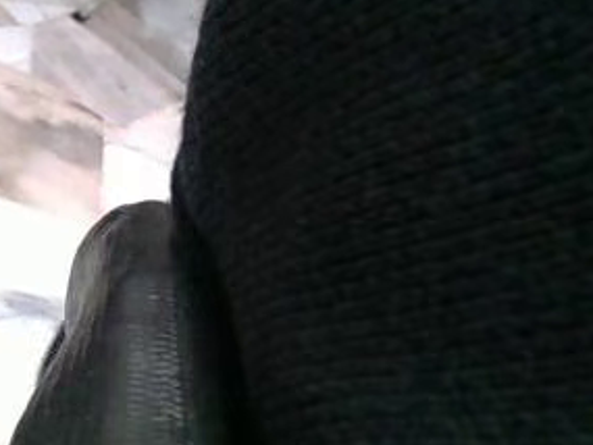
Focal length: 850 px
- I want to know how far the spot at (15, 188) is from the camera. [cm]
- 120.7 cm
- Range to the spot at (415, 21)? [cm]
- 5.6 cm
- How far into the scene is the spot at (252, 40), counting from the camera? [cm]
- 6.3 cm
